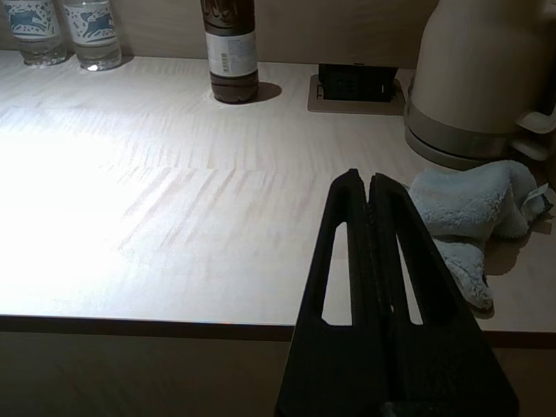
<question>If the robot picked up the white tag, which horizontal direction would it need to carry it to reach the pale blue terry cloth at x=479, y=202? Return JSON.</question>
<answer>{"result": "right"}</answer>
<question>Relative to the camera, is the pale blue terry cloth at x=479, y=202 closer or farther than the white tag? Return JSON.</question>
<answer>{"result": "closer"}</answer>
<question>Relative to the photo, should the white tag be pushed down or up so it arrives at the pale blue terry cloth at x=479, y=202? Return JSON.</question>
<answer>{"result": "down"}</answer>
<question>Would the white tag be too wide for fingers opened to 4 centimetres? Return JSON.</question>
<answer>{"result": true}</answer>
